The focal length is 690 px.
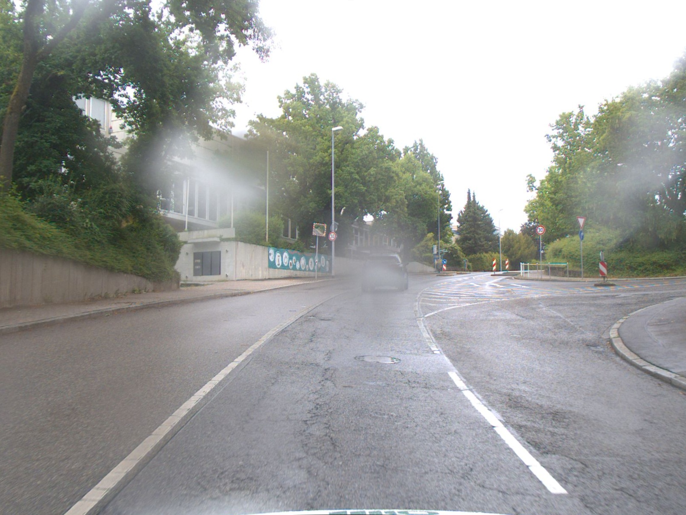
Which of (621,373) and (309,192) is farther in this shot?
(309,192)

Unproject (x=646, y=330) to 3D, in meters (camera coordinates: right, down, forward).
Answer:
(5.96, 1.37, 13.57)

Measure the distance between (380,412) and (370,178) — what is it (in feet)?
153

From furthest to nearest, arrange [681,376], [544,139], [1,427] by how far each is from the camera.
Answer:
1. [544,139]
2. [681,376]
3. [1,427]

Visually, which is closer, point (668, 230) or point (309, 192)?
point (668, 230)

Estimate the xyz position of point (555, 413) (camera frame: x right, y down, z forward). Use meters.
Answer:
(2.23, 1.56, 7.26)

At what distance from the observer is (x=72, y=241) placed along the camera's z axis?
65.8ft

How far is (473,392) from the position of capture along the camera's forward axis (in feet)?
27.3

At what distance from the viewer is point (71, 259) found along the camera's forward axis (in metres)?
19.5

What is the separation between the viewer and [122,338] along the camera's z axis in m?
12.4

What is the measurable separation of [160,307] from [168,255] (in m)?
10.5

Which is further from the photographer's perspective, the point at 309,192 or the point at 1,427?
the point at 309,192

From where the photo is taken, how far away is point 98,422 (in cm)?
631

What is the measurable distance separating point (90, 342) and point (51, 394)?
462cm

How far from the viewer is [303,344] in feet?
40.9

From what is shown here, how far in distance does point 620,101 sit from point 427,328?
35.9 metres

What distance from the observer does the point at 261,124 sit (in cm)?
5572

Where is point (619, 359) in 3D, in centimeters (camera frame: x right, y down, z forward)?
(464, 164, 1161)

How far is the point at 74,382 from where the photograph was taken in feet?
27.1

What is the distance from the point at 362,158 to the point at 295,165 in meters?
5.21

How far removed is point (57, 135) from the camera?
2269 centimetres

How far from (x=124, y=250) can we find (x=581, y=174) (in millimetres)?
48013

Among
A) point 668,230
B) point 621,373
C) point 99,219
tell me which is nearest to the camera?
point 621,373
